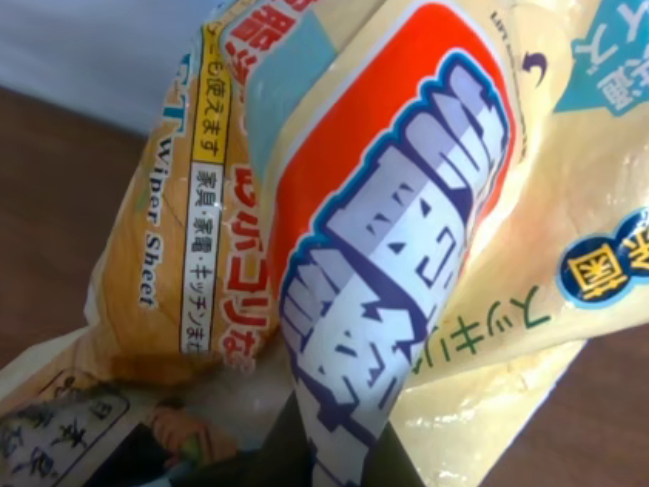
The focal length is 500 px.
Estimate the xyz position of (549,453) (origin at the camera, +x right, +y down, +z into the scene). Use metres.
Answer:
(0.127, 0.119, 0.283)

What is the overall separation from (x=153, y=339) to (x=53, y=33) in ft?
0.866

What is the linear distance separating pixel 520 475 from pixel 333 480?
257 millimetres

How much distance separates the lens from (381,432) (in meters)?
0.072

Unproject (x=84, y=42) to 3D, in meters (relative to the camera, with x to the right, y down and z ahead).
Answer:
(-0.142, -0.119, 0.292)

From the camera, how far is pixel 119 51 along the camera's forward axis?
11.46 inches

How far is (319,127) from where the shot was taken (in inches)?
2.87

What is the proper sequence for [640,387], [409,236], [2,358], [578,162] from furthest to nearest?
[640,387] > [2,358] > [578,162] > [409,236]

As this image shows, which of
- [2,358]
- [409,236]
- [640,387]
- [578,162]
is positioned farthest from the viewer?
[640,387]

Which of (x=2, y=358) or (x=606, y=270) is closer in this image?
(x=606, y=270)

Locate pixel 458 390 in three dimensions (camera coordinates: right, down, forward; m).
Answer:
(0.030, 0.032, 0.110)

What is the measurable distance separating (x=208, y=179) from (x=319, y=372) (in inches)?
2.00

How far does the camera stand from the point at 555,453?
28.3 centimetres

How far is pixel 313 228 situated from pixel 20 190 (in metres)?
0.305

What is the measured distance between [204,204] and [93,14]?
0.755ft

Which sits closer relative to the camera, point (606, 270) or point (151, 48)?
point (606, 270)

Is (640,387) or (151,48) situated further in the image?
(640,387)

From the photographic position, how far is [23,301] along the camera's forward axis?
0.914ft

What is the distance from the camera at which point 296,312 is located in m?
0.072

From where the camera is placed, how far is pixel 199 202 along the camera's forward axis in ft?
0.344

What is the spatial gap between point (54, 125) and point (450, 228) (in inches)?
13.46

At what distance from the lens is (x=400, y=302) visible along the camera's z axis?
0.230 feet

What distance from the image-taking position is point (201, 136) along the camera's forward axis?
10.3 cm
